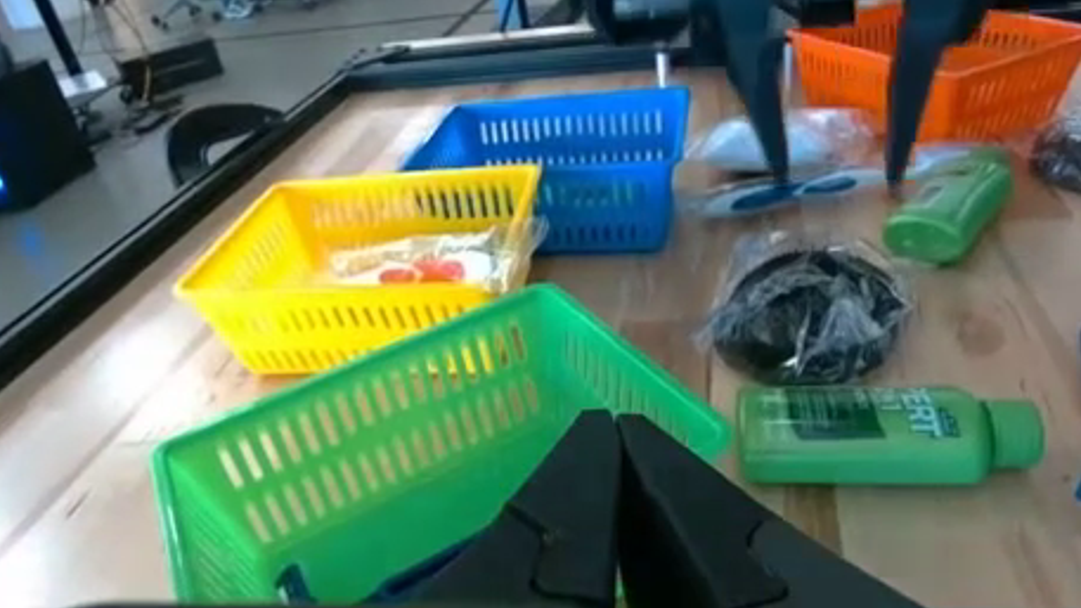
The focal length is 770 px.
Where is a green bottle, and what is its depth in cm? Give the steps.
Position in the image: (829, 436)
Opposite edges: (891, 389), (891, 483)
Apparent span = 483 - 389 = 94 px
Actual span ≈ 3.3 cm
Depth = focal length * actual span / apparent span = 770 * 3.3 / 94 = 27.0 cm
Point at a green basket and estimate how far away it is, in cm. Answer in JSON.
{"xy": [339, 479], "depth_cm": 28.5}
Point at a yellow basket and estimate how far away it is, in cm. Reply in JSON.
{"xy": [296, 330], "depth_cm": 35.4}
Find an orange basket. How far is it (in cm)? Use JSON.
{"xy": [1001, 74], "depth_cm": 44.4}
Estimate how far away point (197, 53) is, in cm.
381.2
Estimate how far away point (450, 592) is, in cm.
5.9
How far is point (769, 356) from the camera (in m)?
0.326
